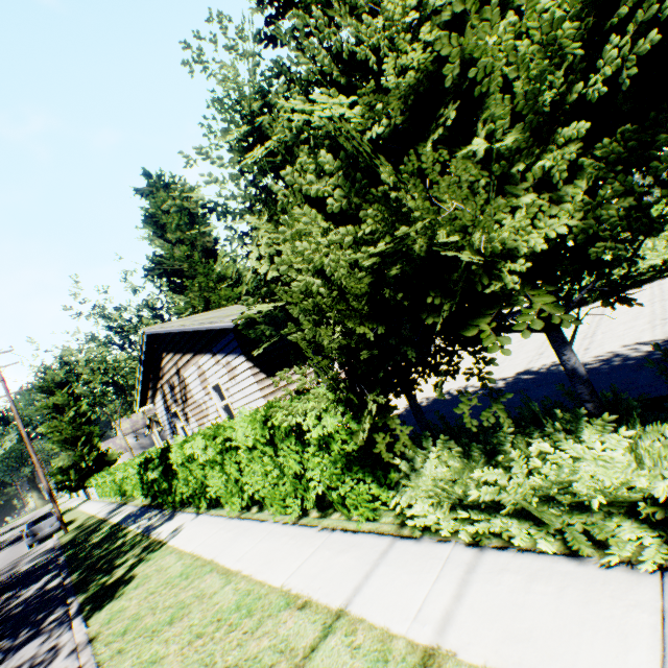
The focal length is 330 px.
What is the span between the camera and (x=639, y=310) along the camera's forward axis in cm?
929

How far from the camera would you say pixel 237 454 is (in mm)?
7633

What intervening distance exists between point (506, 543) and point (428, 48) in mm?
4419

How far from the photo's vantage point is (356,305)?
3.33m

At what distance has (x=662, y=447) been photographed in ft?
9.16

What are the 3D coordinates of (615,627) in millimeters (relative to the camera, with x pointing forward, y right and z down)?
(2285, 1925, 2010)

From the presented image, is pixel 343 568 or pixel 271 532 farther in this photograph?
pixel 271 532

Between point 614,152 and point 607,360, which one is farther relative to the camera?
point 607,360

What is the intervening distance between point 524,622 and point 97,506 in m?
32.2

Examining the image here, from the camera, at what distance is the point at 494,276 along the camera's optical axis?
2.55 meters

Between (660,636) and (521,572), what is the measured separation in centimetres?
101

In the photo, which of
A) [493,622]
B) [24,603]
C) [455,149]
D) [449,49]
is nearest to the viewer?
[449,49]

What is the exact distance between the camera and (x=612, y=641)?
2219 millimetres

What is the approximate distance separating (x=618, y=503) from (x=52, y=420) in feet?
165

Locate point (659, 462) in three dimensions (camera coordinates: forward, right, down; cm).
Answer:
(263, 256, 101)

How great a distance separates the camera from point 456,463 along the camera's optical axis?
4.12 metres

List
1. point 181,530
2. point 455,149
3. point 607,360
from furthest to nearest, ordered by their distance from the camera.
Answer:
point 181,530 > point 607,360 > point 455,149

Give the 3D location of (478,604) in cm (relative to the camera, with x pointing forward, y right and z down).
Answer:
(292, 127, 237)

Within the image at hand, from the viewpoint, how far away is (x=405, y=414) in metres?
10.2

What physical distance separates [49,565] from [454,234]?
19676 mm

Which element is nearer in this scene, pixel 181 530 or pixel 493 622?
pixel 493 622

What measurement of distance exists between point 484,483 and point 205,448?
732 centimetres

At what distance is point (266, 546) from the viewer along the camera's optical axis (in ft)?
19.4
